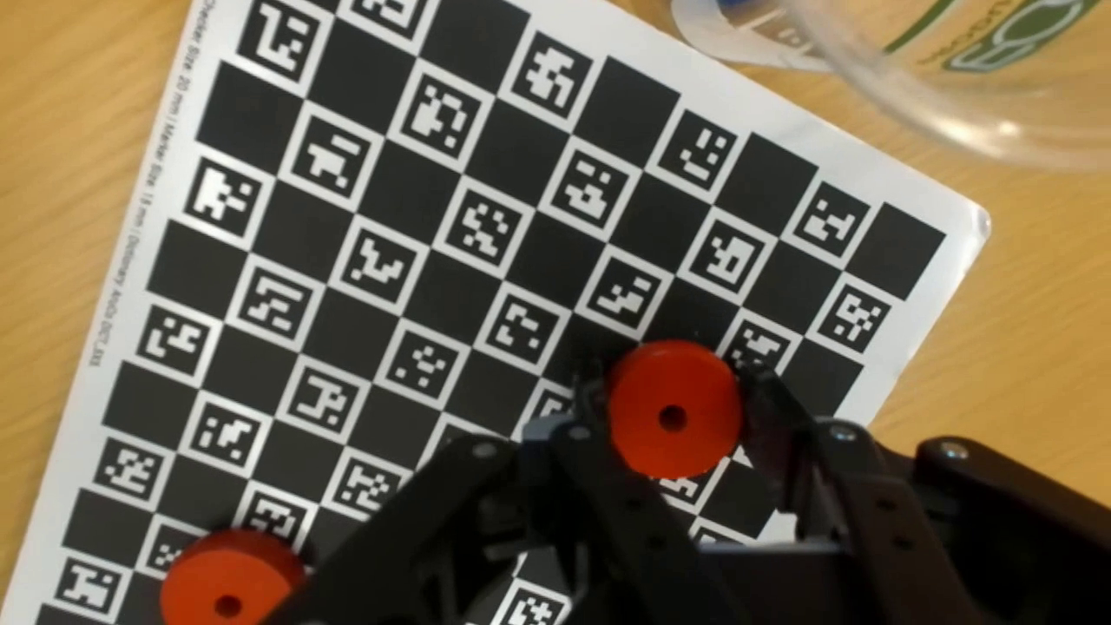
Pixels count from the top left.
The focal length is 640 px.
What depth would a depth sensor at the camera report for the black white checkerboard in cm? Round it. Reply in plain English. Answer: Somewhere near 16 cm.
